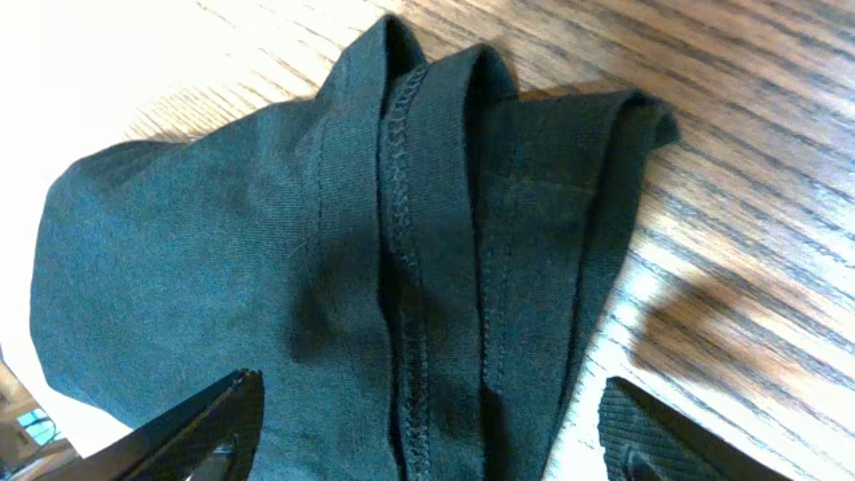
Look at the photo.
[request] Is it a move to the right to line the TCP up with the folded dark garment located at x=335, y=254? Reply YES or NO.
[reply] NO.
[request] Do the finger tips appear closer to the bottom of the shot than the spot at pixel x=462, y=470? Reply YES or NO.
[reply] NO.
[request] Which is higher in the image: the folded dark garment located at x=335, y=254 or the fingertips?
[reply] The folded dark garment located at x=335, y=254 is higher in the image.
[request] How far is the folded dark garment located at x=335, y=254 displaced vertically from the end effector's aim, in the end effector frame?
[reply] Roughly 21 mm up.
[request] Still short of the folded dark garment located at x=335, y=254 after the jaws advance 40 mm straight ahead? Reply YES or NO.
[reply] NO.
